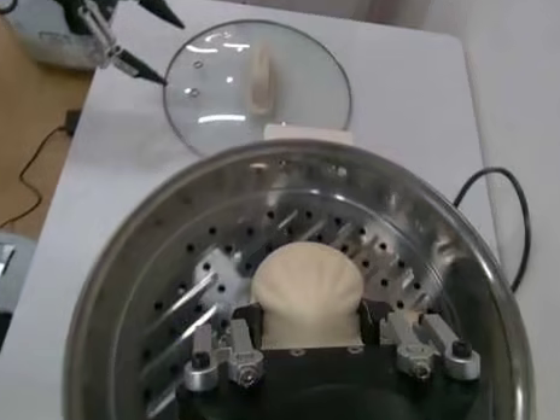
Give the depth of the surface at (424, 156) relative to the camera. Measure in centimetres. 55.5
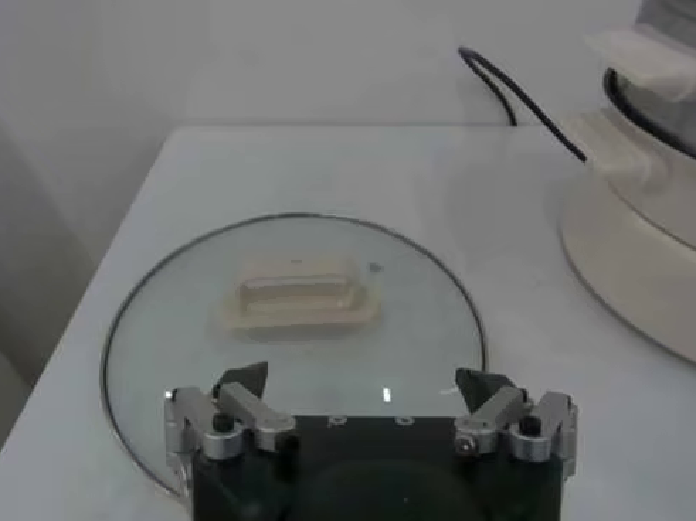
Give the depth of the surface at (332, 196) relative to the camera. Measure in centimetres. 47.8
